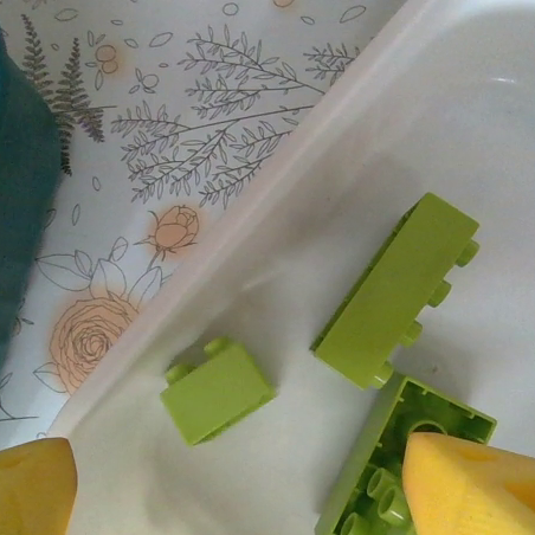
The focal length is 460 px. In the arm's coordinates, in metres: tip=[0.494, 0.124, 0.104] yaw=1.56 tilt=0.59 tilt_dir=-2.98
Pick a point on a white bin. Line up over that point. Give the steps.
White bin: at (515, 107)
Spot straight below the gripper: (262, 409)
Gap right in the image ~ 0.099 m
Gap up in the image ~ 0.112 m
Image right, in the arm's axes = (cos(yaw), sin(yaw)) = (cos(1.56), sin(1.56)) = (0.011, 1.000)
Image up, in the arm's axes = (-sin(yaw), cos(yaw)) = (-1.000, 0.011)
Move = gap right * image right + gap up * image up = 0.099 * (0.011, 1.000) + 0.112 * (-1.000, 0.011) = (-0.111, 0.100) m
Goal = tip + move = (0.494, 0.124) + (-0.111, 0.100) = (0.383, 0.224) m
Length of the move = sqrt((-0.111)**2 + 0.100**2) = 0.149 m
Lined up already (within 0.02 m)? 0.149 >= 0.02, so no
